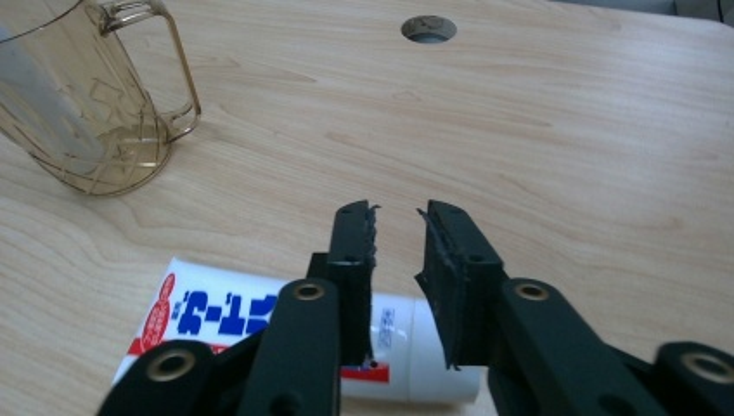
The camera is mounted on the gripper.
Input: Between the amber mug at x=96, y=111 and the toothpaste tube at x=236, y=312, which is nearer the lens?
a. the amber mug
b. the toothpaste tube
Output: b
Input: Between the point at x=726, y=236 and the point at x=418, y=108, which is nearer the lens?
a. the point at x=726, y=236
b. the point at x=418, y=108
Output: a
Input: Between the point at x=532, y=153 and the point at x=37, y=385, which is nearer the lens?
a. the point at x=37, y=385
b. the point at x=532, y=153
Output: a
